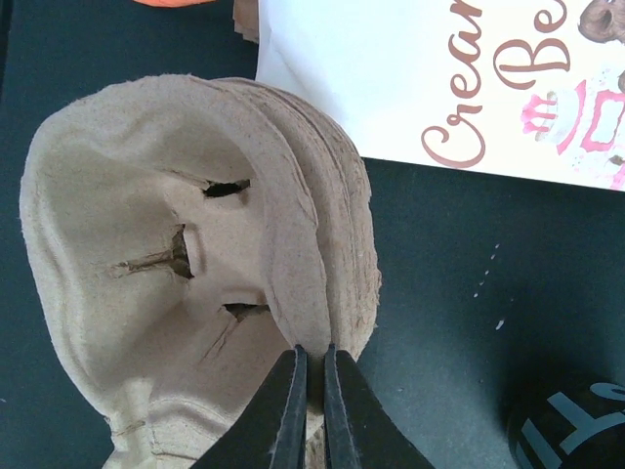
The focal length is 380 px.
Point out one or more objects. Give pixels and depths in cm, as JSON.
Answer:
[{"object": "brown pulp cup carrier", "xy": [186, 264], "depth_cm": 14.8}]

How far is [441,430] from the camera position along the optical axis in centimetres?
20.6

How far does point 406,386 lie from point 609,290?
11.3 cm

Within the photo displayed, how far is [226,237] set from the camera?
145mm

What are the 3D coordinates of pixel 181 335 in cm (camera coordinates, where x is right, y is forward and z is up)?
(-4.8, 13.7, -3.5)

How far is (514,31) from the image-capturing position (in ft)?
0.490

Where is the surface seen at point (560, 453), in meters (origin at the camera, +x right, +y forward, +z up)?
(0.097, 0.150, -0.085)

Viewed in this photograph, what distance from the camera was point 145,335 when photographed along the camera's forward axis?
131 millimetres

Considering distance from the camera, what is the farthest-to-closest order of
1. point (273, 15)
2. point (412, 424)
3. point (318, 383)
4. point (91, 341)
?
1. point (412, 424)
2. point (273, 15)
3. point (91, 341)
4. point (318, 383)

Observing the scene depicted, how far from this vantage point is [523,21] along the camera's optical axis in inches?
5.84

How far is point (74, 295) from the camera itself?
11.3 centimetres

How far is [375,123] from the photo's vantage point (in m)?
0.164

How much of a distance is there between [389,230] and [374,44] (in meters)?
0.084

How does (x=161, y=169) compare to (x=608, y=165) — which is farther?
(x=608, y=165)

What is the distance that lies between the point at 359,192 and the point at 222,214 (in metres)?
0.058

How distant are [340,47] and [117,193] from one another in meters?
0.101

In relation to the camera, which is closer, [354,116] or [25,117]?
[354,116]

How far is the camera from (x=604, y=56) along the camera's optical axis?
0.150m
